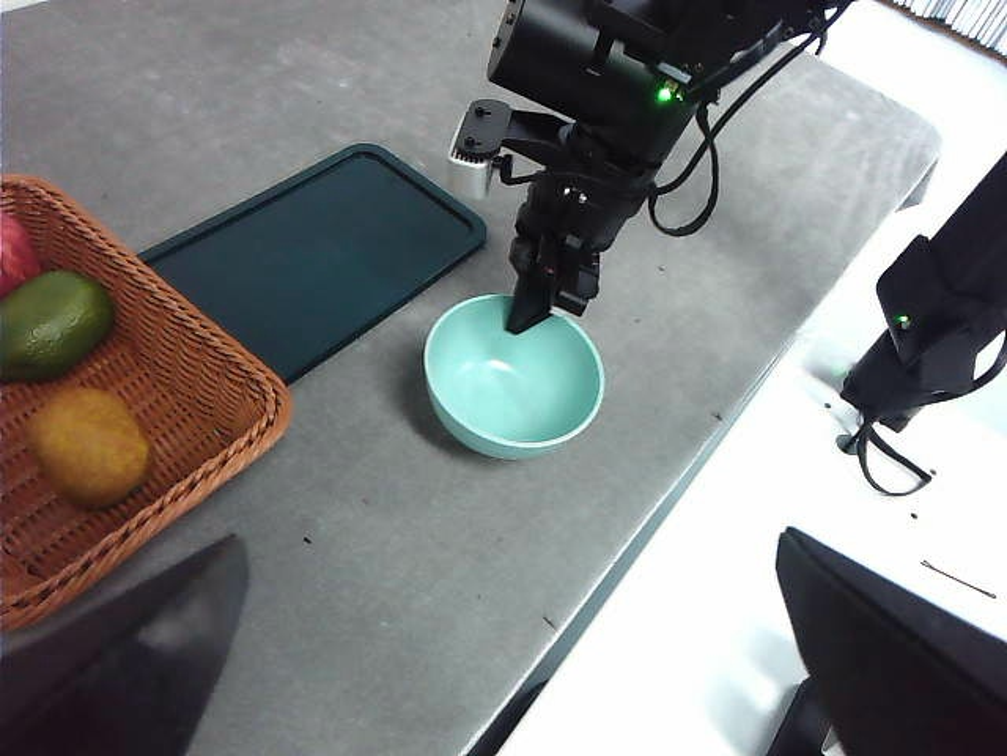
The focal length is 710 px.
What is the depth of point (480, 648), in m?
0.423
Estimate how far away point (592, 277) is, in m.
0.480
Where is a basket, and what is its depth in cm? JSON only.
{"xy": [211, 408], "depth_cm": 46.5}
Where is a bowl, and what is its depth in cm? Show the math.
Position in the image: (512, 394)
Opposite edges: (425, 350), (597, 410)
Apparent size = sqrt((597 - 425)**2 + (410 - 350)**2) = 182 px
Actual size ~ 12.2 cm
Distance = focal length * actual size / apparent size = 710 * 12.2 / 182 = 47.6 cm
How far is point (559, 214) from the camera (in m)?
0.458
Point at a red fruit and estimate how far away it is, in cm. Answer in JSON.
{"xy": [19, 263], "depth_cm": 45.3}
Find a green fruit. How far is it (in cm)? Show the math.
Position in the image: (57, 315)
Opposite edges: (56, 271), (56, 377)
Apparent size = 377 - 271 = 106 px
Actual size ~ 6.6 cm
Distance = focal length * actual size / apparent size = 710 * 6.6 / 106 = 44.2 cm
